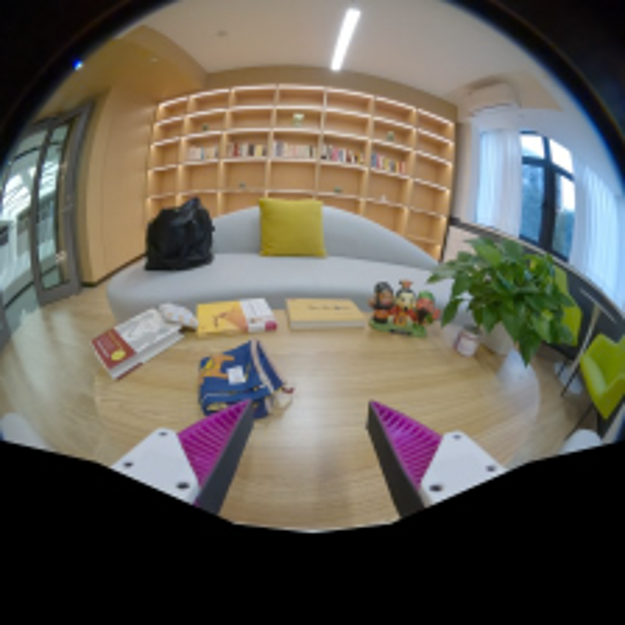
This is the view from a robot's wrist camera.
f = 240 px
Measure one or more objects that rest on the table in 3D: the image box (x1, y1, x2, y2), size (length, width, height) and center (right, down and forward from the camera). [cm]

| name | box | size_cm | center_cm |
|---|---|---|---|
| blue fabric pouch | [198, 340, 290, 419] | [14.3, 11.6, 6.5] | [-12.4, 11.6, 38.9] |

